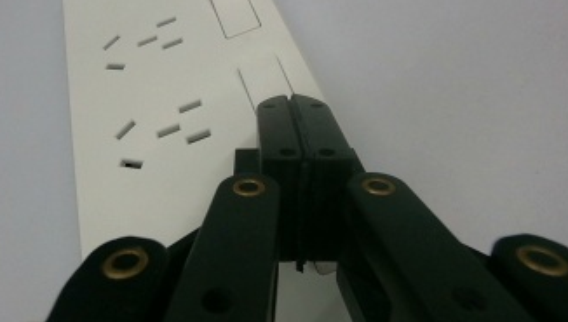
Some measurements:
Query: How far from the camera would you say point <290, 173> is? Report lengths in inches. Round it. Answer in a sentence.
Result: It's roughly 3 in from the lens.
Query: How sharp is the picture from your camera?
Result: Slightly soft and grainy
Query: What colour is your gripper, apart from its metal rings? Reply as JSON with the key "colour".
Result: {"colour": "black"}
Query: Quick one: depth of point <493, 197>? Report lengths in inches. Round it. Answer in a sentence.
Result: It's about 5 in away.
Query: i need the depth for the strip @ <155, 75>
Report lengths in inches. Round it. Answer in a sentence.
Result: I'd say 5 in.
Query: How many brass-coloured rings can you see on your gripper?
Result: There are four brass-coloured rings on the gripper.
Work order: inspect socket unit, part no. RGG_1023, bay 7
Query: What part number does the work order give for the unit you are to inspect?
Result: RGG_1023
